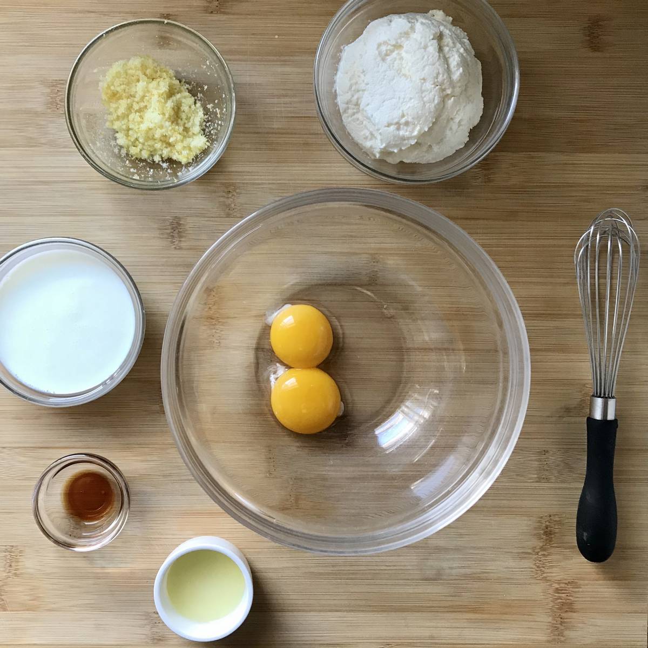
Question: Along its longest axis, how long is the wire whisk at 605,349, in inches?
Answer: 8.8 inches

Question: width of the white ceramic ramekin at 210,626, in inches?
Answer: 2.4 inches

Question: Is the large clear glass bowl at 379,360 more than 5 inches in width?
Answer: yes

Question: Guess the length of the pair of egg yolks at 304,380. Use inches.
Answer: 3.2 inches

